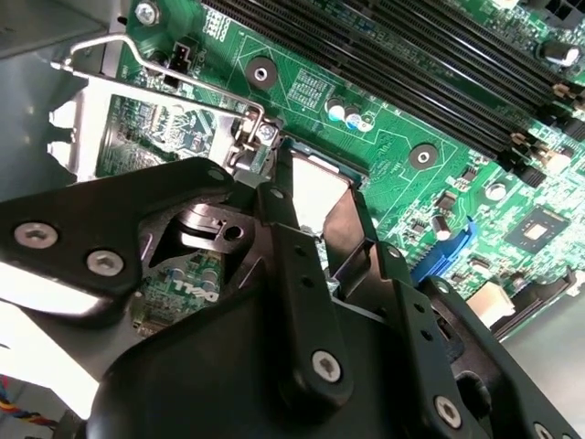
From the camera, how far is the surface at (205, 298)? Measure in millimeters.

203 mm

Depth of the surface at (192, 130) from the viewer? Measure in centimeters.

14.8 cm

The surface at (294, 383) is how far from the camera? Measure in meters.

0.060 m

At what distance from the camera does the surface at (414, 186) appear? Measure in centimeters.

16.0 cm

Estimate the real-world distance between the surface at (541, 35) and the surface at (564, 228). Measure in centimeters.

9.2 cm

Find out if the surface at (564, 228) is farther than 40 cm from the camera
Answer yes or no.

no

